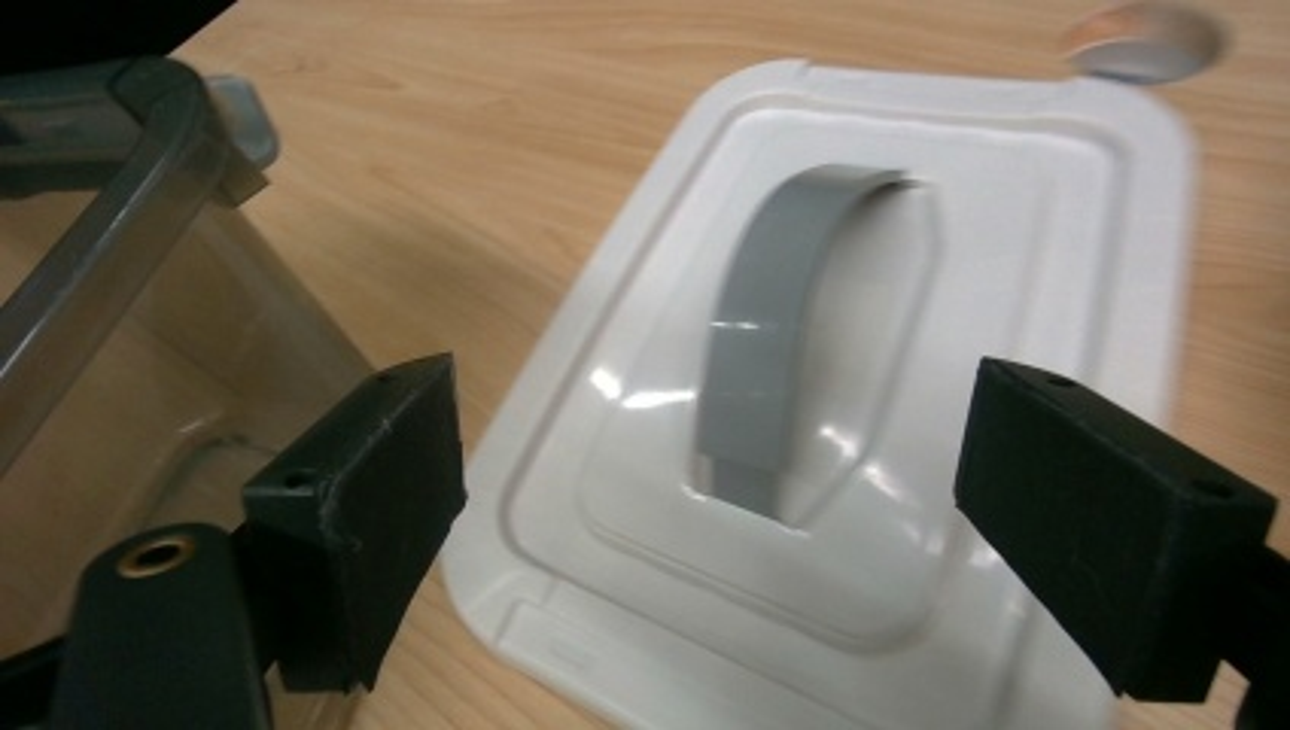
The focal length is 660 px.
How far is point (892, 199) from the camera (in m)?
0.217
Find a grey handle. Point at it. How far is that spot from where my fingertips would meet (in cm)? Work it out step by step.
Where the fingertips would meet: at (696, 403), depth ≈ 11.2 cm
Grey handle: at (756, 345), depth ≈ 16.3 cm
Ahead = object depth − fingertip depth = 16.3 − 11.2 = 5.1 cm
Right of the fingertips ≈ 1.9 cm
Down from the fingertips ≈ -1.1 cm
Total distance = √(ahead² + right² + down²) = √(5.1² + 1.9² + (-1.1)²) = 5.6 cm
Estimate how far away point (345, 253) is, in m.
0.289
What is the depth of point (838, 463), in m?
0.184
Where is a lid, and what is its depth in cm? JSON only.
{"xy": [722, 567], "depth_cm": 17.8}
